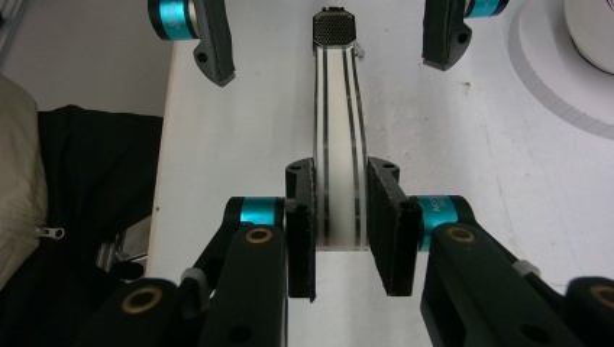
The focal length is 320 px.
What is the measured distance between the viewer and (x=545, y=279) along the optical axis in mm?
213

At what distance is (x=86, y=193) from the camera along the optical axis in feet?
1.14

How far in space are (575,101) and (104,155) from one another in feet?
1.50

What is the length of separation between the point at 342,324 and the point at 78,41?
145.7 cm

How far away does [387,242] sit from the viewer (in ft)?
0.25

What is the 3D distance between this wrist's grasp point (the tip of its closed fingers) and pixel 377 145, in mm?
150

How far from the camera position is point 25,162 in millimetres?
309

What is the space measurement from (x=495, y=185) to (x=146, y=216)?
1.218 feet

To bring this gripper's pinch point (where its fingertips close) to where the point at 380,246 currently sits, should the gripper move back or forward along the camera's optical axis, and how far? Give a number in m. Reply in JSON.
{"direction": "back", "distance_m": 0.032}

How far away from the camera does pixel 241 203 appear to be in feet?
0.24

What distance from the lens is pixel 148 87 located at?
3.595 feet

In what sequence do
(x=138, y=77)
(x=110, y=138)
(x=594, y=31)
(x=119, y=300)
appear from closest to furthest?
(x=119, y=300)
(x=594, y=31)
(x=110, y=138)
(x=138, y=77)

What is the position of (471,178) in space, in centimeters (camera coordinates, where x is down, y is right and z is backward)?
(0.4, 12.6, -24.1)

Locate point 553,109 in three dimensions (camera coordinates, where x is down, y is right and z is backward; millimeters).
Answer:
(-53, 203, -257)

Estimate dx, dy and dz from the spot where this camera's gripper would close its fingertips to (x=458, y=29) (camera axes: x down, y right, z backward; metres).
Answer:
(-0.063, 0.051, -0.010)

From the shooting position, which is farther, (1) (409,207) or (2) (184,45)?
(2) (184,45)

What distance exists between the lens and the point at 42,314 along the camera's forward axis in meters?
0.31

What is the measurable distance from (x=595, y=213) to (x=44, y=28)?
1696 millimetres

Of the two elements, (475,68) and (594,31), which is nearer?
(594,31)

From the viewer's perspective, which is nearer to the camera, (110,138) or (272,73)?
(272,73)

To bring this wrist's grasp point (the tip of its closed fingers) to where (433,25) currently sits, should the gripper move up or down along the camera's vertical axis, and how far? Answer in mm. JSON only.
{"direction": "up", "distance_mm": 67}

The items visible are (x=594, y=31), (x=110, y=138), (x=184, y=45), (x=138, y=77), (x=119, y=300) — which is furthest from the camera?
(x=138, y=77)

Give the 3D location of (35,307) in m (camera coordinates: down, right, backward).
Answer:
(0.131, -0.264, -0.304)

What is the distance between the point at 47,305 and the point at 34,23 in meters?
1.43

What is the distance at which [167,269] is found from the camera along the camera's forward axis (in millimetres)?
224

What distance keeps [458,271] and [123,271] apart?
55.9 cm

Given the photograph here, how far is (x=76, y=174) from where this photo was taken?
1.141 feet
